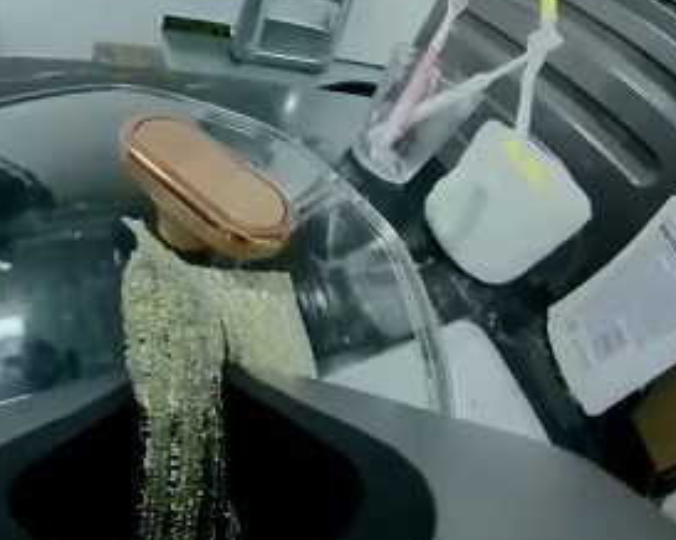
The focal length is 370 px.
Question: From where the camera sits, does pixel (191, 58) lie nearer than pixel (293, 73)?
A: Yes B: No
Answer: A

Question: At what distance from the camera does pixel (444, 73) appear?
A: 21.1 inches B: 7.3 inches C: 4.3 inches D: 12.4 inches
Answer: D

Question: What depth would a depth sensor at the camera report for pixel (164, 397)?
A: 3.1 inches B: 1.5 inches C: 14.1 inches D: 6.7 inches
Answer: A

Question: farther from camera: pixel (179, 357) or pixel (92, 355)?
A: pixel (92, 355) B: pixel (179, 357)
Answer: A

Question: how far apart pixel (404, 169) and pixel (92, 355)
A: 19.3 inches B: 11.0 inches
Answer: B

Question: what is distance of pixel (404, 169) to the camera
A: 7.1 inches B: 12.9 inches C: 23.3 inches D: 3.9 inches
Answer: B

